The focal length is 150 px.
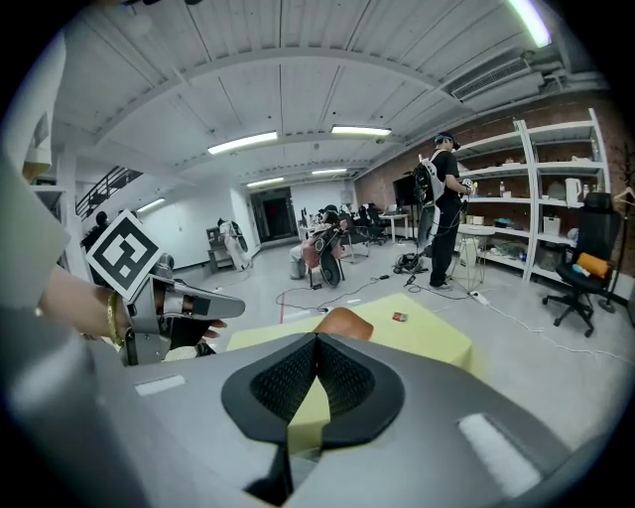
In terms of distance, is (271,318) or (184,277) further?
(184,277)

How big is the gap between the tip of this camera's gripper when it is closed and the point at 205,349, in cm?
85.4

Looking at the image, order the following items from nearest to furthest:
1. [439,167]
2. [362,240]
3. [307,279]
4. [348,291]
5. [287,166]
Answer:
1. [439,167]
2. [348,291]
3. [307,279]
4. [362,240]
5. [287,166]

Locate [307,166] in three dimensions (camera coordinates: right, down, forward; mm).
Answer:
(-365, -3156, 4648)

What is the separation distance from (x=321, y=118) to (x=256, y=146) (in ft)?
4.663

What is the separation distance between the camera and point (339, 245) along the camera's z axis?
221.7cm

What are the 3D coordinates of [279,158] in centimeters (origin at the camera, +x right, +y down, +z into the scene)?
(-109.8, -286.9, 375.7)

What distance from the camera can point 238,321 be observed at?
1.527 m

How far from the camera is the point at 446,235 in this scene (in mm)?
1231

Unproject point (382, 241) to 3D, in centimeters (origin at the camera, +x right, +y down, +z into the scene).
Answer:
(184.0, -48.4, 406.7)

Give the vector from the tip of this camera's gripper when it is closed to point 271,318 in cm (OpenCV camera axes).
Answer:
(-49.5, 60.1, 142.0)

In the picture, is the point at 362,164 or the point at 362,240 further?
the point at 362,164

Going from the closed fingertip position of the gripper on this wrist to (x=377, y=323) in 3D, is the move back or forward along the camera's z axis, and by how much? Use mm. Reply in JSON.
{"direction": "forward", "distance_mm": 533}

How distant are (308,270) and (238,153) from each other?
2809 millimetres

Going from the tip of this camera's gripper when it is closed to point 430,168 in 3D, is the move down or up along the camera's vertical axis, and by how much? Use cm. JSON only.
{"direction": "up", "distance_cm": 93.1}

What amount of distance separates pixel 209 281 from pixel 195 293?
12.836 ft

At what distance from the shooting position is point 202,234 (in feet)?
12.459

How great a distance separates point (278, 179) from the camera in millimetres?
4565

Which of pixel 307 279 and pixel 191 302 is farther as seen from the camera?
pixel 307 279

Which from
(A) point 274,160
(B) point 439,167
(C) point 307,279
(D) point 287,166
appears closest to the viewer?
(B) point 439,167

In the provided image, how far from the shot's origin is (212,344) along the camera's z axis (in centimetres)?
118.3

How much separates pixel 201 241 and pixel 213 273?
1071 mm

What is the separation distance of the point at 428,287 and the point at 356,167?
198.59 inches

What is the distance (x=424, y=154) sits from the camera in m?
2.732

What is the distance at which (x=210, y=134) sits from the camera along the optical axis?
1.887m

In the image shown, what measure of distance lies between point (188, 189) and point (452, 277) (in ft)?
20.942

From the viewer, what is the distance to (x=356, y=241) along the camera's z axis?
2765 millimetres
